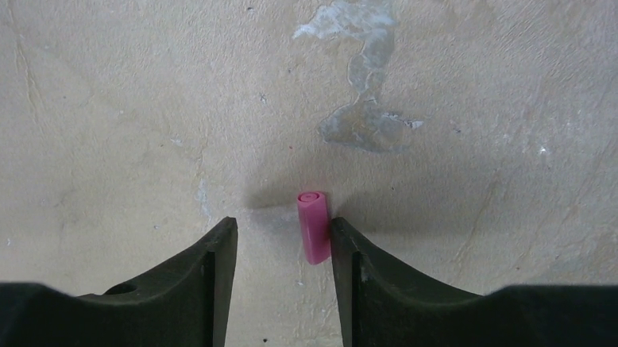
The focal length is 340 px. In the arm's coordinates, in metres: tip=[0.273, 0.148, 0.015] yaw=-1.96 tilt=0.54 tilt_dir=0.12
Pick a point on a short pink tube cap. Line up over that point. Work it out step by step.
Short pink tube cap: at (314, 228)
Where the gripper would land: (288, 217)
Offset right in the image: about 0.013 m
Offset up in the image: about 0.000 m
Image right, in the arm's axes = (cos(yaw), sin(yaw)) = (cos(-1.96), sin(-1.96)) = (-0.379, -0.925)
Image up, in the arm's axes = (-sin(yaw), cos(yaw)) = (0.925, -0.379)
Move = offset right * image right + offset up * image up = 0.013 * (-0.379, -0.925) + 0.000 * (0.925, -0.379) = (-0.005, -0.012) m
Goal = tip + move = (0.273, 0.148) + (-0.005, -0.012) = (0.268, 0.136) m
Distance to move = sqrt((-0.005)^2 + (-0.012)^2) = 0.013 m
Lined up to begin with (within 0.02 m)? 0.013 < 0.02, so yes
